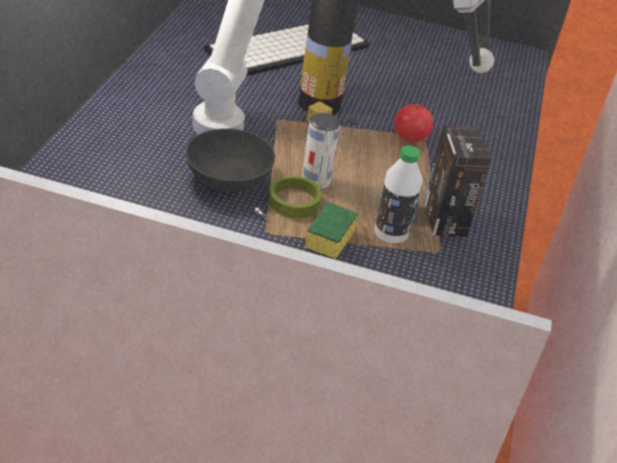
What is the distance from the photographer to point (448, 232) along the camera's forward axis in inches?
59.73

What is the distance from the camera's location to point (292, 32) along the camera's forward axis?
199.7 cm

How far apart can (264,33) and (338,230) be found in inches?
28.34

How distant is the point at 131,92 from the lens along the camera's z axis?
1.755 meters

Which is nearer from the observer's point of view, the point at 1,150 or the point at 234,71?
the point at 1,150

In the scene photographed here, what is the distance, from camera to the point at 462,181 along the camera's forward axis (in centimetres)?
144.6

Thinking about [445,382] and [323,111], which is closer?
[445,382]

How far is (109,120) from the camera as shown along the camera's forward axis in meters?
1.671

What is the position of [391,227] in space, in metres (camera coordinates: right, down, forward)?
(0.139, -0.007, 1.469)

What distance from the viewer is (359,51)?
6.559 ft

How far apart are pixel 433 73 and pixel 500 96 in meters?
0.159

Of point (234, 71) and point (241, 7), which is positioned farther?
point (234, 71)

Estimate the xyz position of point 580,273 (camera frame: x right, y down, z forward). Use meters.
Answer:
(0.578, 0.089, 1.866)

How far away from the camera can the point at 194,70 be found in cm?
184.7

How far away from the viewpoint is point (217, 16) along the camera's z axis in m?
2.045

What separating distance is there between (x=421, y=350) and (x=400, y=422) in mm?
149

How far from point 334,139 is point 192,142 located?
9.97 inches
